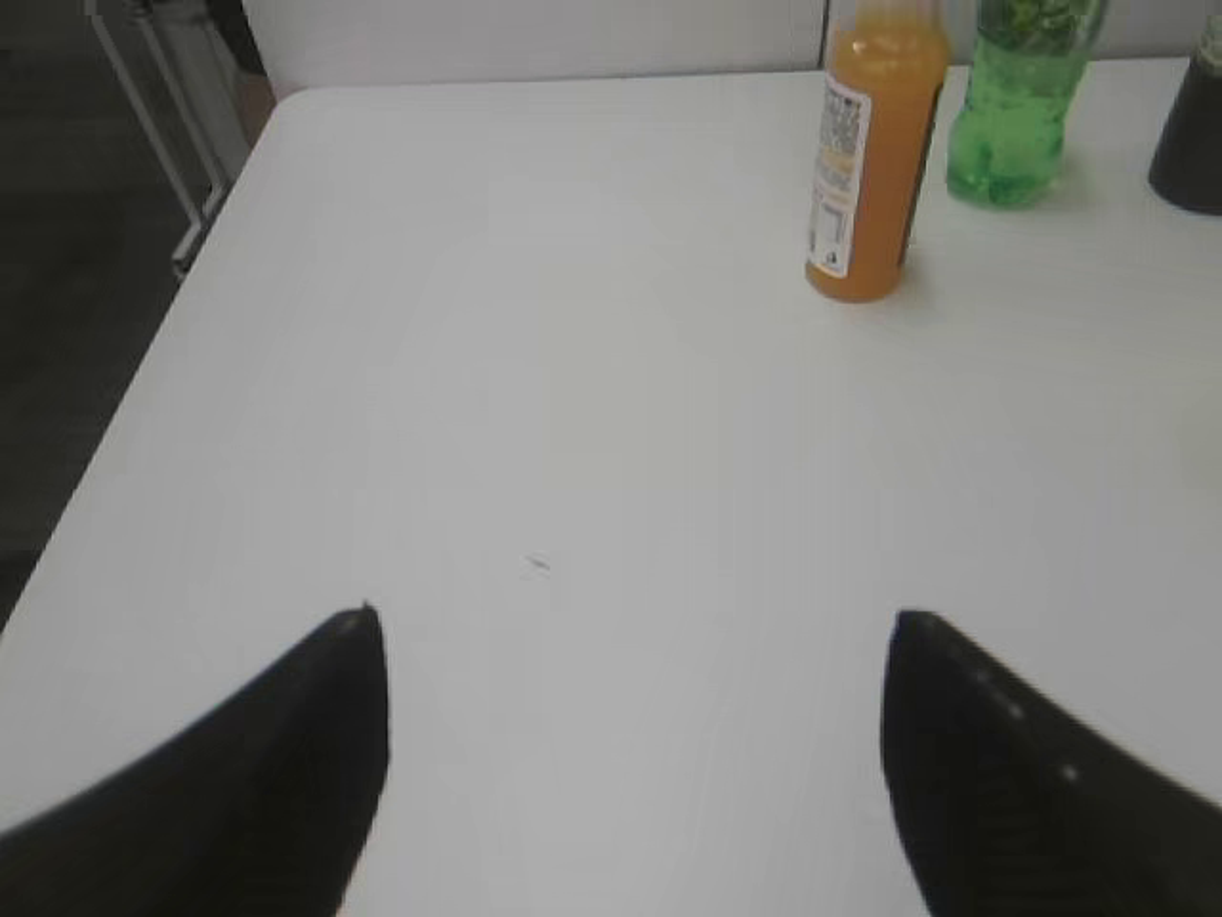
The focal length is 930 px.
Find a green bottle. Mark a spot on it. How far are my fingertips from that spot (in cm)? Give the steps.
Where the fingertips would meet: at (634, 685), depth ≈ 12.0 cm
Green bottle: at (1033, 42), depth ≈ 45.0 cm
Forward = object depth − fingertip depth = 45.0 − 12.0 = 33.0 cm
Right of the fingertips ≈ 19.6 cm
Down from the fingertips ≈ -21.8 cm
Distance = √(forward² + right² + down²) = √(33.0² + 19.6² + (-21.8)²) = 44.1 cm
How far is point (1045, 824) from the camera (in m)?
0.08
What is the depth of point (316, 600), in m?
0.37
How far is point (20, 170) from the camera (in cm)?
188.4
